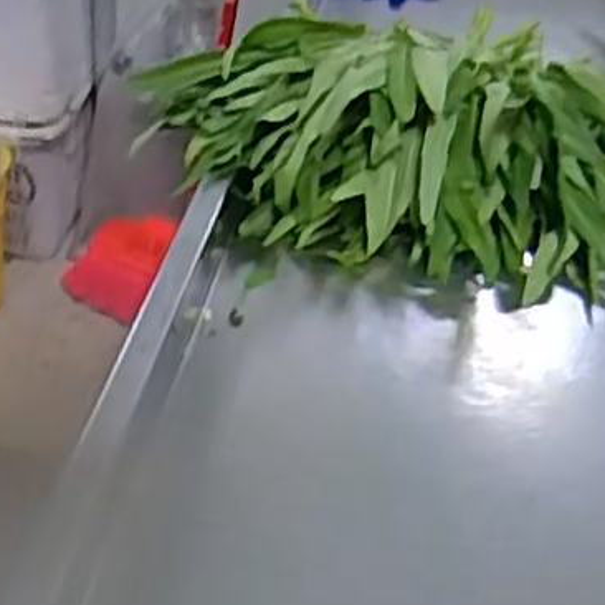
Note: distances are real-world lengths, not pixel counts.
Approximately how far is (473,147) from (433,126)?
0.114 feet

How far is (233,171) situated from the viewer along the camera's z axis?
2.748 ft

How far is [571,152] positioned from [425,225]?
12.6 centimetres

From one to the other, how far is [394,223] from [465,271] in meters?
0.061

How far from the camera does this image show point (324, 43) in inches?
35.75

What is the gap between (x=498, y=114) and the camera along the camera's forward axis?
812 mm

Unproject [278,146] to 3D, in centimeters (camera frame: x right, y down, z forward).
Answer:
(-1.7, -11.2, 83.5)

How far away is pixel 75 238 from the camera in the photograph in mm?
1964

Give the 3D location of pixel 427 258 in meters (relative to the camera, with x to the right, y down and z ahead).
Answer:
(0.087, -0.030, 0.815)

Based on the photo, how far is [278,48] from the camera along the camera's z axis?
2.913 feet

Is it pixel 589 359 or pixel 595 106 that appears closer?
pixel 589 359

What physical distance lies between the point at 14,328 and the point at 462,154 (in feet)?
4.145

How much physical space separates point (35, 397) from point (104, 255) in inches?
10.11

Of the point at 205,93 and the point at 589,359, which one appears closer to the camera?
the point at 589,359

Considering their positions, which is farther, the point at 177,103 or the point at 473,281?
the point at 177,103

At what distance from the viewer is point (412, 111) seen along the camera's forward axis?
0.841 metres

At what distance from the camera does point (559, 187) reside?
836 millimetres

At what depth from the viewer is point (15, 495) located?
5.560 feet

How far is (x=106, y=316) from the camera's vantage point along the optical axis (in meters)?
1.879

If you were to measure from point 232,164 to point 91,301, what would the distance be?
109.7 cm

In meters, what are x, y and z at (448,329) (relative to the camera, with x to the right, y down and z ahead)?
(0.098, 0.018, 0.783)
